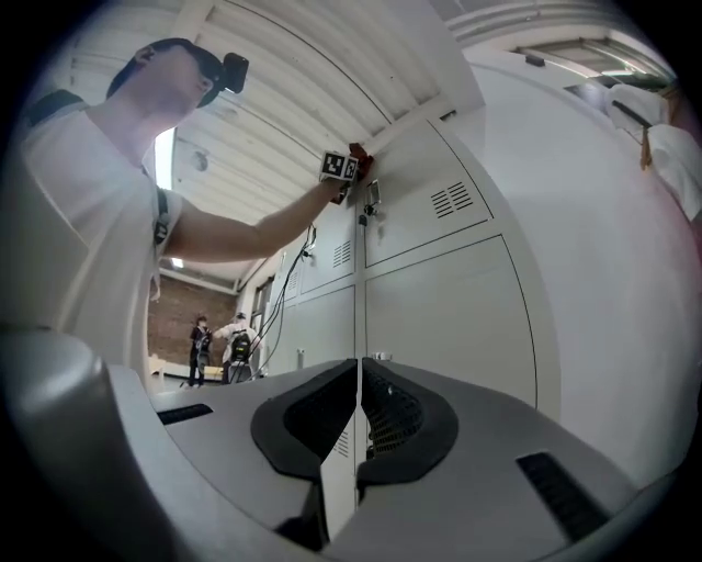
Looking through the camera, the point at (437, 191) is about 0.27 m away.
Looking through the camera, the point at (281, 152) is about 1.30 m away.
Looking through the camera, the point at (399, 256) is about 0.30 m away.
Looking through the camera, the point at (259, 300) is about 4.03 m away.
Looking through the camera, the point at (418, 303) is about 0.25 m away.
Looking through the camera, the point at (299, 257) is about 0.63 m away.
